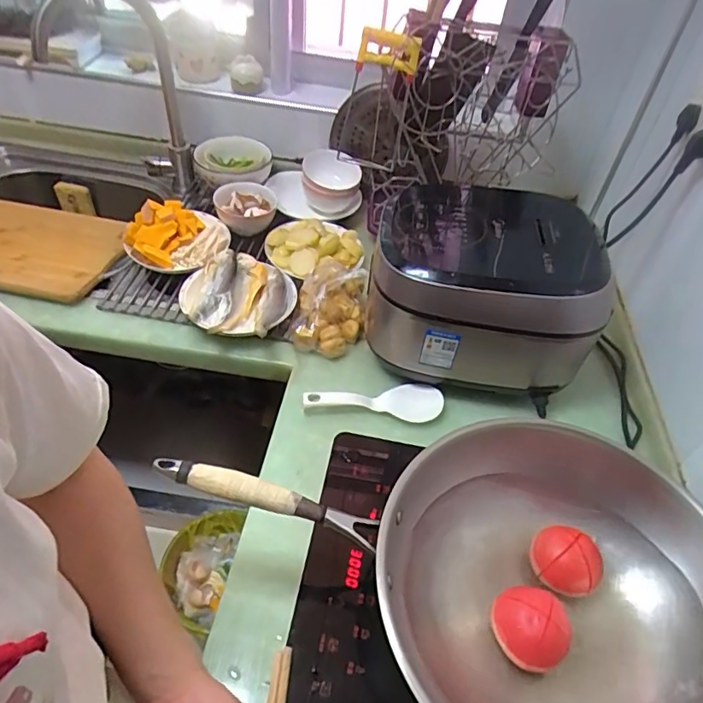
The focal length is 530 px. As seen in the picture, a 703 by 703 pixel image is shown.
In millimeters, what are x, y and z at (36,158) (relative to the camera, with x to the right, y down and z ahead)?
(-747, -457, 1262)

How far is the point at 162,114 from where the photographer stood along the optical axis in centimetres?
112.7

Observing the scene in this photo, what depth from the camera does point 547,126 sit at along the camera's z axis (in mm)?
989

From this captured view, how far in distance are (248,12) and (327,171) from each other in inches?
14.02

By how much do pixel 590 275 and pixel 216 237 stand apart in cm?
63.8

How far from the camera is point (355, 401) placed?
0.759m

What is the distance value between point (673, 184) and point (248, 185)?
0.745 meters

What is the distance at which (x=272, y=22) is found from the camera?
3.616 feet

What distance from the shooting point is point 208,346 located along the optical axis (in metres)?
0.838

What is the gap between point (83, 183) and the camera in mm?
1265

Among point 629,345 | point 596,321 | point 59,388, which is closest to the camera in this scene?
point 59,388

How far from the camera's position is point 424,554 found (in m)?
0.503

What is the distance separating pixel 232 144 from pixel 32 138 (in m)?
0.496

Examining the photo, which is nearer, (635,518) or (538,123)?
(635,518)

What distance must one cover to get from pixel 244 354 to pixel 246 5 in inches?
30.04

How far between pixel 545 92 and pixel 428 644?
0.851 m

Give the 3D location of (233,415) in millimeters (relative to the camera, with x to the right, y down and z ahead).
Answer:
(-301, 164, 1356)

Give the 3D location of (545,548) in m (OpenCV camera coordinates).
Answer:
(0.191, 0.194, 0.522)

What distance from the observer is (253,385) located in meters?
1.281

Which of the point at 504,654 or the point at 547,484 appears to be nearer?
the point at 504,654

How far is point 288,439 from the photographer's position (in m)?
0.724

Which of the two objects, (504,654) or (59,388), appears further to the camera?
(504,654)

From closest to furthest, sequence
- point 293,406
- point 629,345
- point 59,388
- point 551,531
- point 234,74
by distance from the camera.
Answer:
point 59,388 → point 551,531 → point 293,406 → point 629,345 → point 234,74
